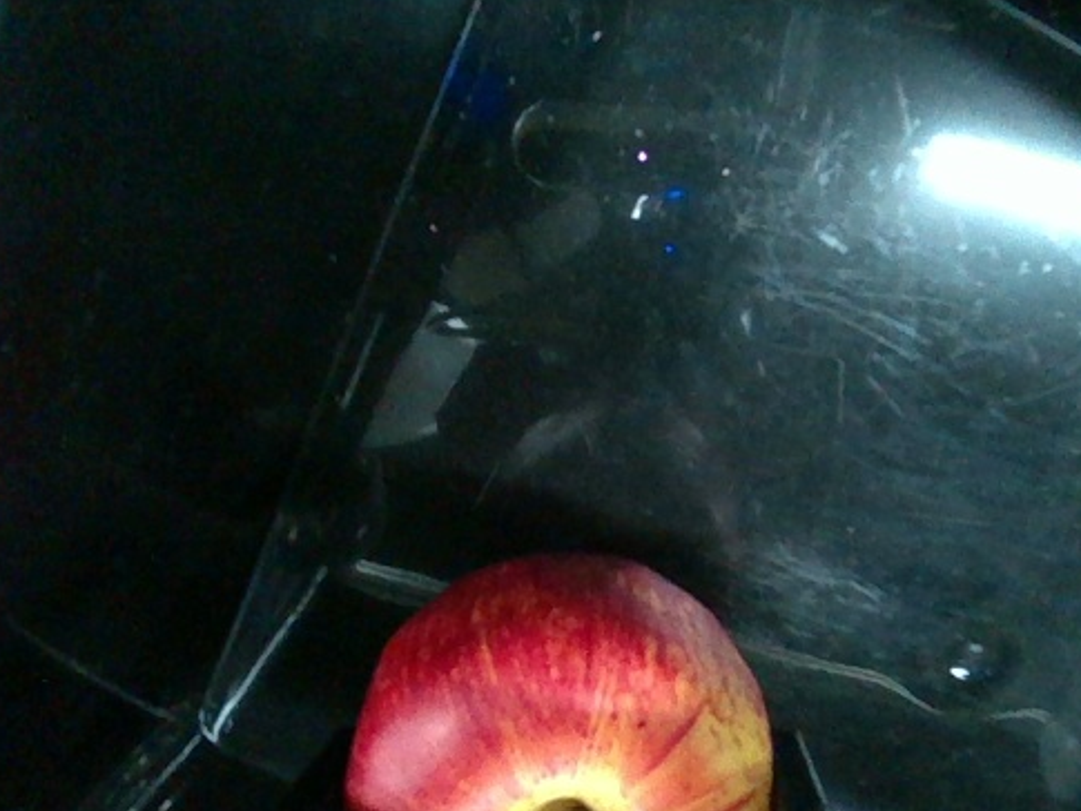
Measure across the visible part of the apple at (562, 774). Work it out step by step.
Physical size ≈ 6.3 cm
Opposite edges: (348, 774), (770, 774)
Size in the image = 770 − 348 = 422 px
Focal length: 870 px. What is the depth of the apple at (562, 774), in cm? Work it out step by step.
Depth = focal length × physical size / size in the image = 870 × 6.3 / 422 = 13.0 cm
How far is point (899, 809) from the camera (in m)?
0.21
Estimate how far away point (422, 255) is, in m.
0.17
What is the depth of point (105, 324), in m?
0.09
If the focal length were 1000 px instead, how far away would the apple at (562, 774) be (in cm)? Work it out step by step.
Depth = focal length × physical size / size in the image = 1000 × 6.3 / 422 = 14.9 cm
